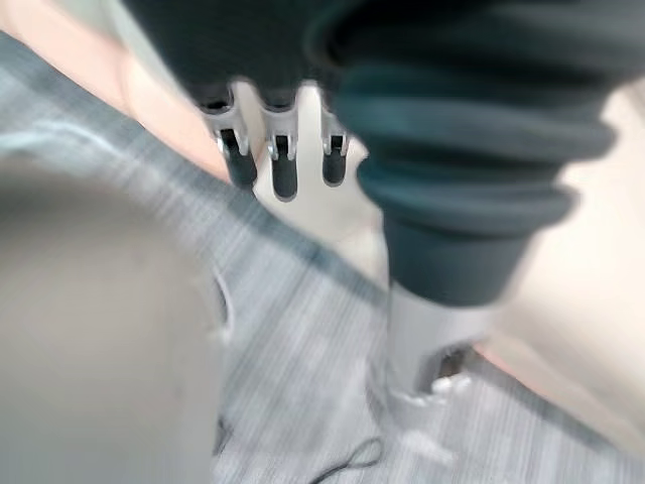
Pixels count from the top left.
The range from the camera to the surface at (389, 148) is 4in.
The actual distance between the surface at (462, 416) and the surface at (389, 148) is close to 32in.
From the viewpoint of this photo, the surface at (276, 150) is 7in away.
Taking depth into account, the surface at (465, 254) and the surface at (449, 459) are 30in apart.
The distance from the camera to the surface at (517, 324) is 16in.
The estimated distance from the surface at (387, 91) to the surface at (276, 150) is 4in.
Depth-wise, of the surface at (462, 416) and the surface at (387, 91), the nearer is the surface at (387, 91).
